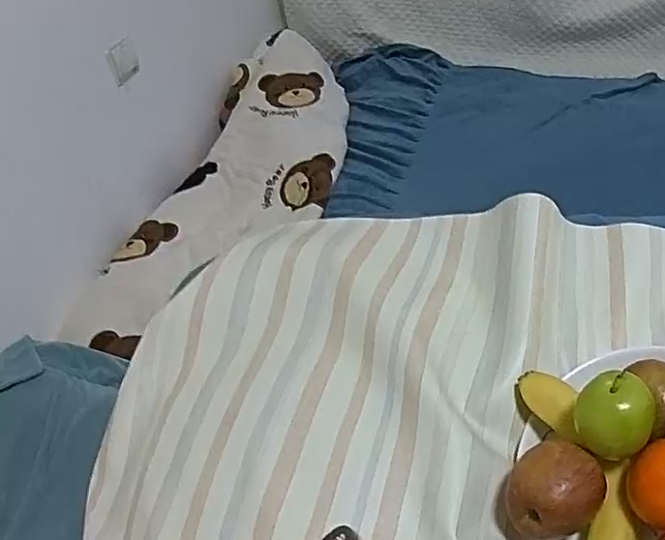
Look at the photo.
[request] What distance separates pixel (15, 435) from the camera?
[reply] I'd say 80.7 centimetres.
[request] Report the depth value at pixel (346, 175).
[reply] 132.1 centimetres, roughly.
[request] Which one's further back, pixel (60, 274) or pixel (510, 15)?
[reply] Pixel (510, 15), I'd say.
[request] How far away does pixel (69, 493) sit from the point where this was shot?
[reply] 77.1 centimetres from the camera.
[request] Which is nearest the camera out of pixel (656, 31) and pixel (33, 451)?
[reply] Pixel (33, 451) sits closer.
